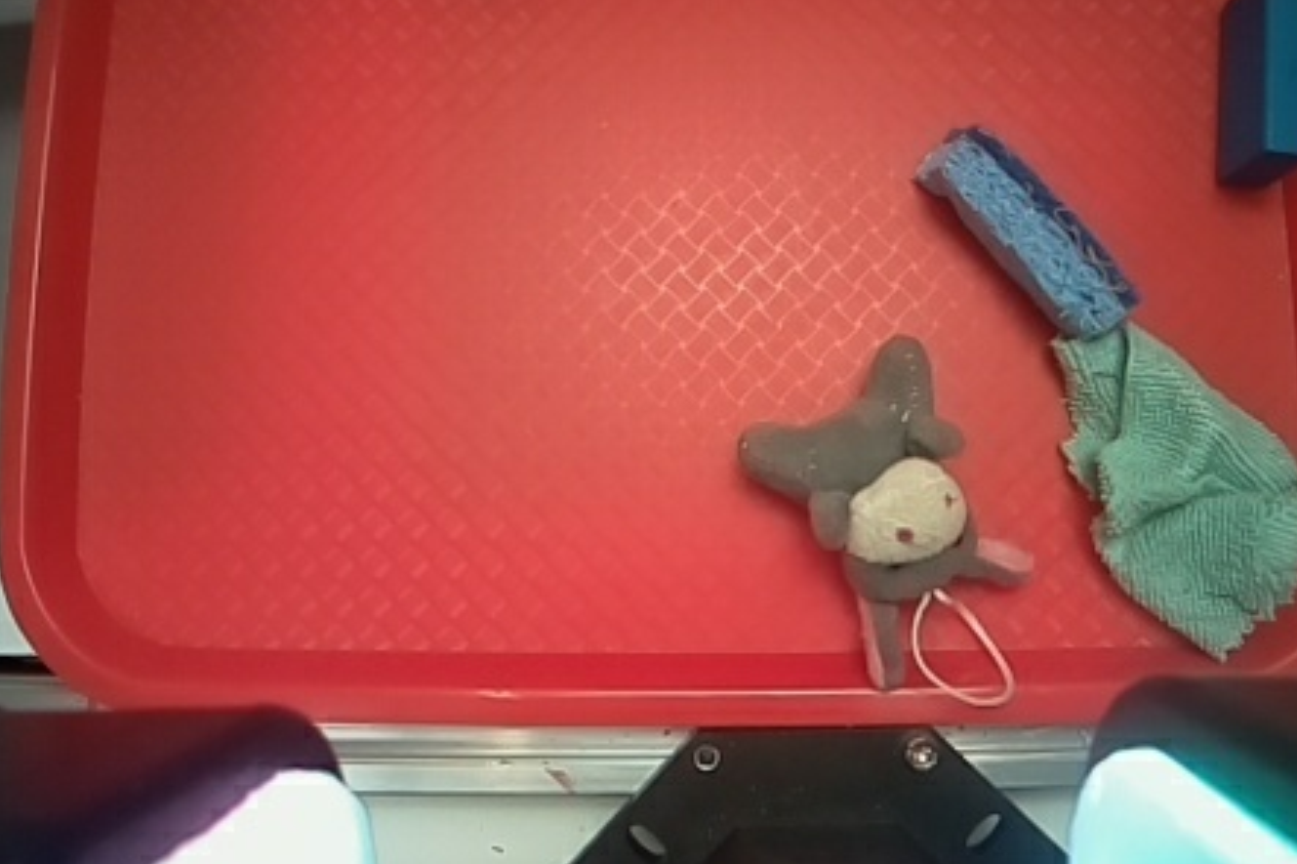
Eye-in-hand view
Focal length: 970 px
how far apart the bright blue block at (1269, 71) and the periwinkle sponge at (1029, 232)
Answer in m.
About 0.092m, straight-line.
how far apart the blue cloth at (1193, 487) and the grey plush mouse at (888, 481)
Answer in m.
About 0.091m, straight-line.
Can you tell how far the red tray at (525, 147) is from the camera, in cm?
Depth: 31.4cm.
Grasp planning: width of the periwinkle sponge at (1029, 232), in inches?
Best guess: 1.0in.
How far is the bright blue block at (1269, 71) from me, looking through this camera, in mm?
Roughly 283mm.
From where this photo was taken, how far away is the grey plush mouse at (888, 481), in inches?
The depth is 10.7in.
